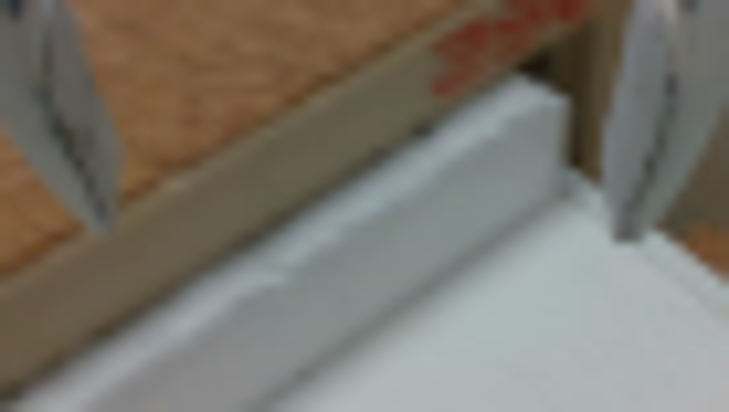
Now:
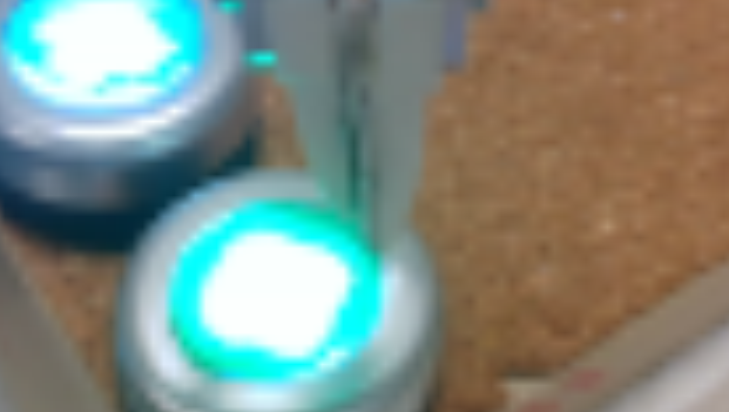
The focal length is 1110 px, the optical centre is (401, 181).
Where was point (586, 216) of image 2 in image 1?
out of view
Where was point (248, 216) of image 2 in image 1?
out of view
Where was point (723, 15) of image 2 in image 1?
[87, 38]
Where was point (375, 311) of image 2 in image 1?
out of view
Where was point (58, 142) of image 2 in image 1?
out of view
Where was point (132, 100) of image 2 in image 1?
out of view
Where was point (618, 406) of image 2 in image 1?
out of view
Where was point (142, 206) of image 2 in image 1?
out of view
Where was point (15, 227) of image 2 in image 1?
out of view
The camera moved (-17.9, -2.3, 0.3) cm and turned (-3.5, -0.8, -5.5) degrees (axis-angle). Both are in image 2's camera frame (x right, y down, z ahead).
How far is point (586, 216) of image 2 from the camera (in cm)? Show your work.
Match in image 1: out of view, so can't triangulate
Depth by eye ≈ 28.4 cm
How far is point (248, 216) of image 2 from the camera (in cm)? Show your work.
Match in image 1: out of view, so can't triangulate
Depth by eye ≈ 22.8 cm
